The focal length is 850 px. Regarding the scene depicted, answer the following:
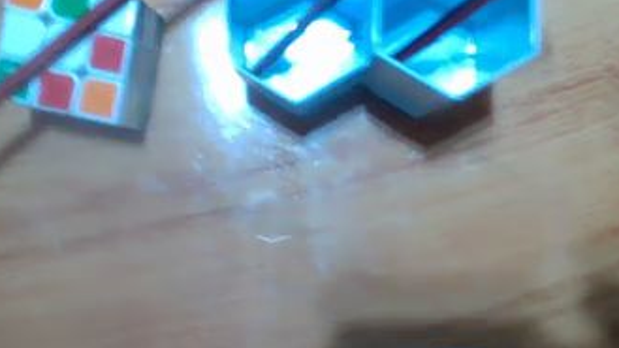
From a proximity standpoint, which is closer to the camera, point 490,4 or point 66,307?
point 490,4

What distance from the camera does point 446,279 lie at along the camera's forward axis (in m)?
0.409

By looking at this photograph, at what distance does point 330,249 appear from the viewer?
40.9cm

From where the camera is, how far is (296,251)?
0.409 metres

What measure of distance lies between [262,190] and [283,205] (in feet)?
0.041

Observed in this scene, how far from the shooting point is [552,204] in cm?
40.9

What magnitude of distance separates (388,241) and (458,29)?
10.5 centimetres

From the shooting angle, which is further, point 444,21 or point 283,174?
point 283,174

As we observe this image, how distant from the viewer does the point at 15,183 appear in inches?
16.16

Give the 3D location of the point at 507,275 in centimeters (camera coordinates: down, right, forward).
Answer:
(4.9, 9.4, 40.9)

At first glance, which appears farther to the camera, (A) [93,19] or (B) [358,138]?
(B) [358,138]

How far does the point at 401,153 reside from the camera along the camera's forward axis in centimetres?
40.9

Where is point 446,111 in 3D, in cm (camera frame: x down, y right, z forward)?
(-3.0, 6.6, 40.9)

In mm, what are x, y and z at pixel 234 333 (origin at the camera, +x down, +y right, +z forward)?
(77, -36, 409)

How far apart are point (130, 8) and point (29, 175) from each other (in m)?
0.108

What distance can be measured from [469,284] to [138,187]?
0.166 meters

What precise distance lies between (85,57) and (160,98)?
0.061m

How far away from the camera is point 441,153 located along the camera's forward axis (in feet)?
1.343

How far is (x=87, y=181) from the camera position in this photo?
0.410 m

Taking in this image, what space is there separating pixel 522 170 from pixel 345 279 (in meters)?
0.099

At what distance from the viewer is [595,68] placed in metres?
0.410
